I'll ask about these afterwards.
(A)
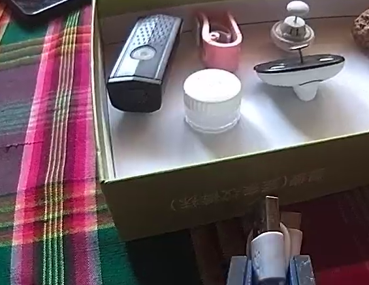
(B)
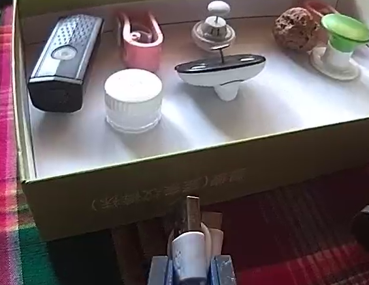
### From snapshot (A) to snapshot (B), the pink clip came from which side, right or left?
Right

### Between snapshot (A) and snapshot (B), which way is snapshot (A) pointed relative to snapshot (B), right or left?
Left

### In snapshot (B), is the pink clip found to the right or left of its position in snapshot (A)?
Left

